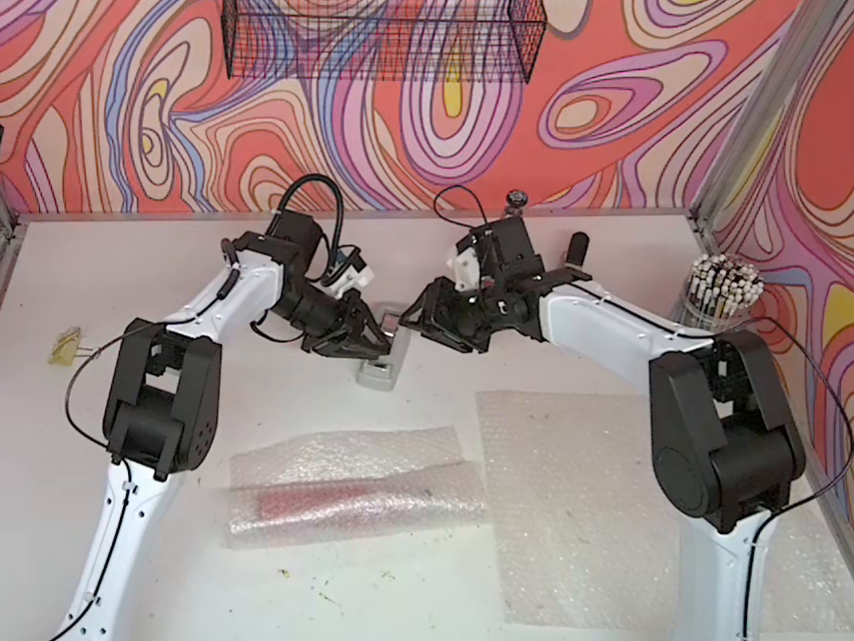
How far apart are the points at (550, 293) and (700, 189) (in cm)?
67.2
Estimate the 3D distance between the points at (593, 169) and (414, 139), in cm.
30.6
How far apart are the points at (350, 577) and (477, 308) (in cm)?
34.8
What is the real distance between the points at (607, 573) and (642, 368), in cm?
37.6
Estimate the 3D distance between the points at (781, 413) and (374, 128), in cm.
72.9
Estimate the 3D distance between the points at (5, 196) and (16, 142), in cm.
11.1
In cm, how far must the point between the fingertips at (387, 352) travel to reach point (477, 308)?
16.9
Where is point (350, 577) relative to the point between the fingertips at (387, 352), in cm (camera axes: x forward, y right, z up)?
-13.7, -5.5, -25.1
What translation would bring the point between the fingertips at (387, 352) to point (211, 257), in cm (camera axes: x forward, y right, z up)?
-16.2, -21.4, 12.1
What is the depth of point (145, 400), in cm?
68.2
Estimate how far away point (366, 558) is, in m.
0.87
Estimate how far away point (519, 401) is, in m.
1.00
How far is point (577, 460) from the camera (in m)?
0.95
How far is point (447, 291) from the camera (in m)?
0.91
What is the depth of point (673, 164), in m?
1.20
